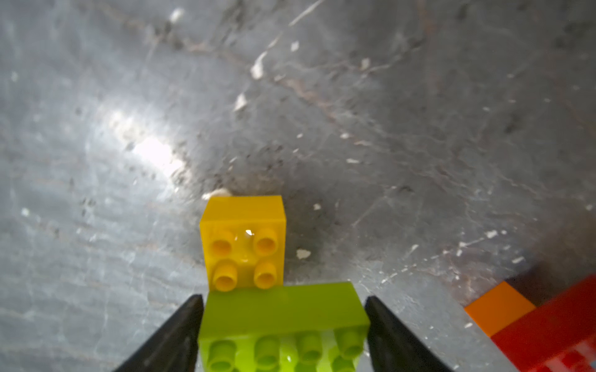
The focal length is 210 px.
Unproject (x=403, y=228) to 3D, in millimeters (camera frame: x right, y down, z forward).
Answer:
(63, 21, 113)

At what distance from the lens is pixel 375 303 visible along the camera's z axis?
86mm

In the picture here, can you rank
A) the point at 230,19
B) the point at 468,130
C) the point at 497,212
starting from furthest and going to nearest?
the point at 497,212, the point at 468,130, the point at 230,19

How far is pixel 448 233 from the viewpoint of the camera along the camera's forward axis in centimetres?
11.9

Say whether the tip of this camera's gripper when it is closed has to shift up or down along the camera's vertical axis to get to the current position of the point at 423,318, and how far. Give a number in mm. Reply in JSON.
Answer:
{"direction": "down", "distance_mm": 39}

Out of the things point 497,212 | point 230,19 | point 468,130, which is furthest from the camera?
point 497,212

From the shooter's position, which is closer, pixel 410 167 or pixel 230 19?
pixel 230 19

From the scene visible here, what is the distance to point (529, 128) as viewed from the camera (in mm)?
97

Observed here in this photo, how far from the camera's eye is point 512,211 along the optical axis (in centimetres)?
11.7

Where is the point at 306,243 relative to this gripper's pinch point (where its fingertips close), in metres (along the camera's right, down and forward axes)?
(0.009, -0.023, 0.014)

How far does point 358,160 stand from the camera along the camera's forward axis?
9.3cm

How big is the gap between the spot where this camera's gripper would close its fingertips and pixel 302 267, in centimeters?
2.4

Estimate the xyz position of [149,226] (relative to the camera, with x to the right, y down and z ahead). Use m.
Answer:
(-0.063, 0.017, 0.095)

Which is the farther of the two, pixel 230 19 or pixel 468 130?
pixel 468 130

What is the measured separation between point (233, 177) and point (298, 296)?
0.177 feet

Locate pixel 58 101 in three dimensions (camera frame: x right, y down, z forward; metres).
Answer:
(-0.079, -0.027, 0.071)

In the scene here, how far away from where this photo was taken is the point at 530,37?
8.1 centimetres

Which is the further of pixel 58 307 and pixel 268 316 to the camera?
pixel 58 307

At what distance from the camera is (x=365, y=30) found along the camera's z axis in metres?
0.073

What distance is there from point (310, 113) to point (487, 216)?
0.117m

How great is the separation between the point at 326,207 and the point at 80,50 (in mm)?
105

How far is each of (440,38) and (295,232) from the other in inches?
3.72

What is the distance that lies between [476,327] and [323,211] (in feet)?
0.568

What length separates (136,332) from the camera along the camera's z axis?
121mm

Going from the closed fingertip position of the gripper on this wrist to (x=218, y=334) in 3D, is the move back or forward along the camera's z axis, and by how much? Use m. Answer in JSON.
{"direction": "back", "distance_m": 0.022}

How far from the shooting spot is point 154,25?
6.6cm

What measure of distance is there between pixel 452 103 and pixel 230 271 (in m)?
0.111
